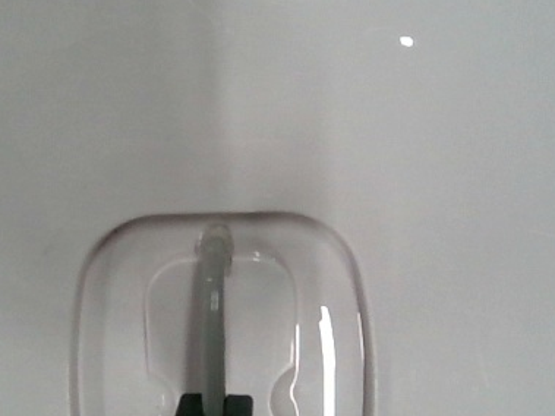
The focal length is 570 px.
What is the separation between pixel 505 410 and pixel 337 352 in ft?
0.21

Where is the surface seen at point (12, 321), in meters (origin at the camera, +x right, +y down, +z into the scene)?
(-0.084, 0.036, 0.174)

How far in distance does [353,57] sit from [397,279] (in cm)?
7.0

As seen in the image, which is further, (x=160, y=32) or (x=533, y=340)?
(x=533, y=340)

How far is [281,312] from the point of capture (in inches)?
6.99

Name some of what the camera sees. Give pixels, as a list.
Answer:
- clear handle [215, 302]

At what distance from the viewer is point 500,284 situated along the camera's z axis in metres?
0.19

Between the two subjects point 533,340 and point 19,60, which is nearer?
point 19,60

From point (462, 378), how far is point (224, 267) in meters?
0.09

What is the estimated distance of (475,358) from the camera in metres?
0.19

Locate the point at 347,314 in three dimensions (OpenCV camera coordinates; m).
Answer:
(0.022, 0.034, 0.180)

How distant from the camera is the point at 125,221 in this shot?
17.3 cm

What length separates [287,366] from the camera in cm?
18.0

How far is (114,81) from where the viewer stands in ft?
0.56

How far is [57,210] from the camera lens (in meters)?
0.17

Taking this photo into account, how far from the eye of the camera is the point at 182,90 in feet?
0.56
